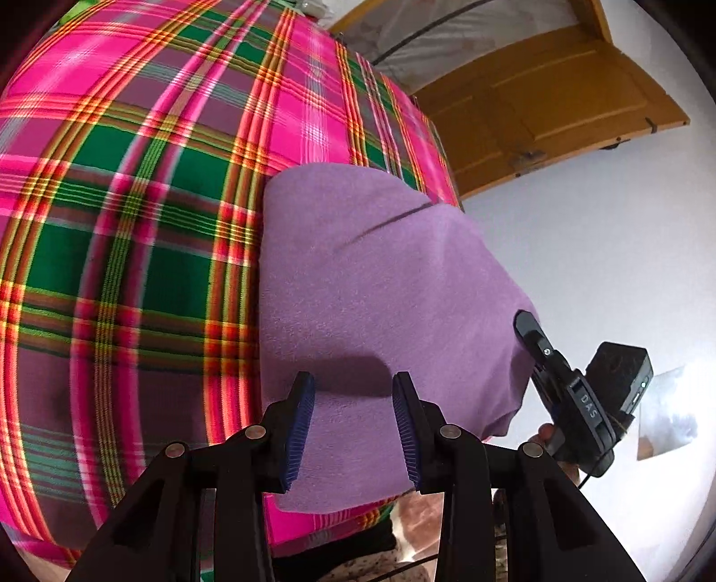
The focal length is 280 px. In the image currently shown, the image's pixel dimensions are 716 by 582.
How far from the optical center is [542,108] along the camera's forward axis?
2.746ft

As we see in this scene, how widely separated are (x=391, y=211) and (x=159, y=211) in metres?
0.14

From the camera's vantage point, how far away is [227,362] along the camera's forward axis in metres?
0.14

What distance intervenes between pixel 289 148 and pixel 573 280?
50.40 inches

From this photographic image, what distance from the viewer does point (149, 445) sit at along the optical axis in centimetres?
9.4

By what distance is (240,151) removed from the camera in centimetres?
17.0

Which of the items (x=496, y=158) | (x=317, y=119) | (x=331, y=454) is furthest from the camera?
(x=496, y=158)

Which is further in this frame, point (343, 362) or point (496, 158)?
point (496, 158)

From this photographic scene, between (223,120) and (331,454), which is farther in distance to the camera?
(223,120)

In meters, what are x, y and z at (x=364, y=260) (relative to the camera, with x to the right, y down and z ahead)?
(0.004, -0.025, 0.145)

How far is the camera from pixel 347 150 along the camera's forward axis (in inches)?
10.64

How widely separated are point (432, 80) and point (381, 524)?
221.8 centimetres

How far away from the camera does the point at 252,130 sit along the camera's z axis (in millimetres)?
181

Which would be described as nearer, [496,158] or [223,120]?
[223,120]

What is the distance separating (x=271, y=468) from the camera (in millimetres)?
63

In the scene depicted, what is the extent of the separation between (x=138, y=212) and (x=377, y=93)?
0.48 metres

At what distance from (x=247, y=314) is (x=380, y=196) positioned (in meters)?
0.11

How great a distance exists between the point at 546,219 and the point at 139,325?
4.763ft

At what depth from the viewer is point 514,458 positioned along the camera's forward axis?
0.214 ft

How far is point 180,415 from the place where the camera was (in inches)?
4.38

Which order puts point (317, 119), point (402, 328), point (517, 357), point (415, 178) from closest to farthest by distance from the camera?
1. point (402, 328)
2. point (517, 357)
3. point (317, 119)
4. point (415, 178)

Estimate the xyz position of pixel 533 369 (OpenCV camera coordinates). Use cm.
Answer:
(15.7, 5.4, 20.6)

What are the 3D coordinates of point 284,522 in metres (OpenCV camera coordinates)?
(-0.045, 0.134, 0.130)
